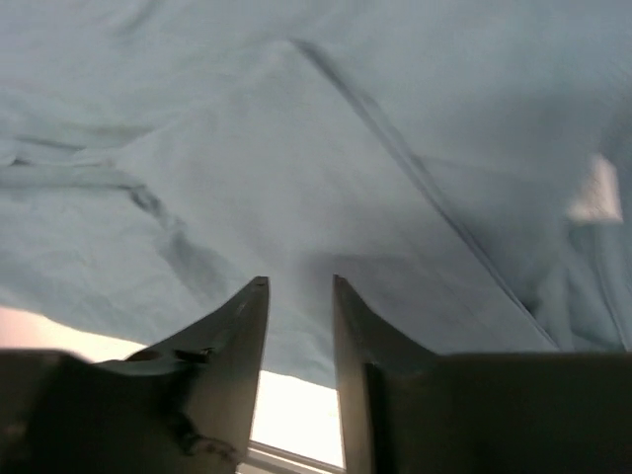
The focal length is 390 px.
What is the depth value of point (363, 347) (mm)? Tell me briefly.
From the viewpoint of this photo, point (363, 347) is 81 millimeters away.
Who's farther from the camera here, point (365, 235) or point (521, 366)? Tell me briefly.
Comparing point (521, 366) and point (365, 235), the more distant object is point (365, 235).
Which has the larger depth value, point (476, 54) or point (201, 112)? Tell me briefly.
Of the pair point (476, 54) and point (201, 112), the one farther out is point (201, 112).
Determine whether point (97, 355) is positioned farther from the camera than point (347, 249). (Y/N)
Y.
